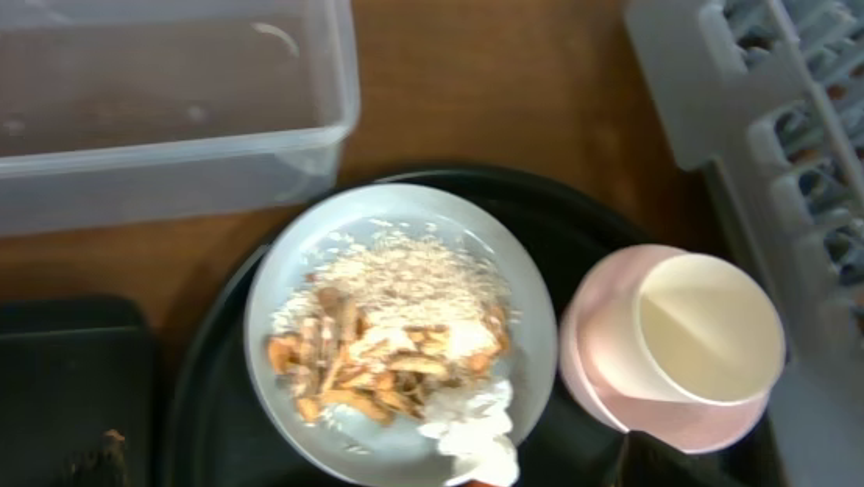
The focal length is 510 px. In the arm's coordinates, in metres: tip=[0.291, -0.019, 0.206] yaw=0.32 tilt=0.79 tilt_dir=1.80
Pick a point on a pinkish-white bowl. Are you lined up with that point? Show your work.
Pinkish-white bowl: at (697, 428)
Spot straight below the gripper: (340, 456)
Offset right in the image ≈ 0.205 m
Offset up in the image ≈ 0.015 m
Image right, in the arm's axes = (cos(yaw), sin(yaw)) = (cos(0.32), sin(0.32)) = (0.949, 0.315)
Image up, in the arm's axes = (-sin(yaw), cos(yaw)) = (-0.315, 0.949)
Move = offset right * image right + offset up * image up = 0.205 * (0.949, 0.315) + 0.015 * (-0.315, 0.949) = (0.190, 0.079) m
Target = tip + move = (0.291, -0.019) + (0.190, 0.079) = (0.481, 0.060) m
Length of the move = sqrt(0.190^2 + 0.079^2) = 0.206 m
Lined up (within 0.02 m)? 0.206 >= 0.02, so no
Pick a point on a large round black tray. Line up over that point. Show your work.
Large round black tray: at (230, 467)
Spot straight below the gripper: (340, 456)
Offset right in the image ≈ -0.063 m
Offset up in the image ≈ -0.006 m
Image right, in the arm's axes = (cos(yaw), sin(yaw)) = (cos(0.32), sin(0.32)) = (0.949, 0.315)
Image up, in the arm's axes = (-sin(yaw), cos(yaw)) = (-0.315, 0.949)
Move = offset right * image right + offset up * image up = -0.063 * (0.949, 0.315) + (-0.006) * (-0.315, 0.949) = (-0.058, -0.026) m
Target = tip + move = (0.291, -0.019) + (-0.058, -0.026) = (0.233, -0.045) m
Length of the move = sqrt((-0.058)^2 + (-0.026)^2) = 0.064 m
Already lined up (within 0.02 m)? 0.064 >= 0.02, so no
